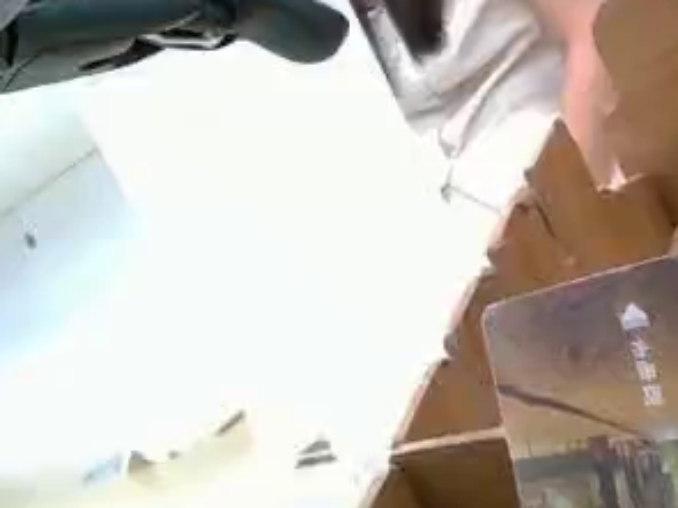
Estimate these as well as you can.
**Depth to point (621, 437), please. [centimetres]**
~13 cm

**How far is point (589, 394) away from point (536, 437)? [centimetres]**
~1 cm

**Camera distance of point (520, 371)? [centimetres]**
~14 cm

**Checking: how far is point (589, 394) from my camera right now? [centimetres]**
~14 cm

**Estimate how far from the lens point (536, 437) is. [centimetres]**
~14 cm

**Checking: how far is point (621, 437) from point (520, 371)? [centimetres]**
~2 cm

